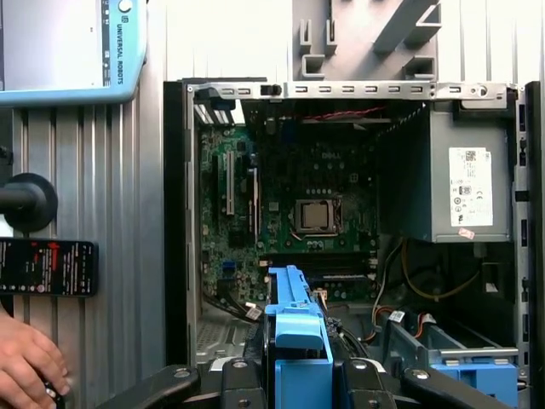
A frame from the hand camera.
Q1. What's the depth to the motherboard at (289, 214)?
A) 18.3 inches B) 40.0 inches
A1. A)

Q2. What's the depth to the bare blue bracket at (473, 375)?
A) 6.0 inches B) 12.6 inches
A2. B)

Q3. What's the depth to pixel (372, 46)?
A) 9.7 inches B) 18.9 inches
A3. B)

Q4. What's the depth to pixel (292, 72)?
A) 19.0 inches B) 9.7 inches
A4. A)

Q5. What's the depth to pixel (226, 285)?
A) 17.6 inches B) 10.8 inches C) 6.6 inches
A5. A)

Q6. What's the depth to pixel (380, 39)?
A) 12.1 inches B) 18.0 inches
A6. B)

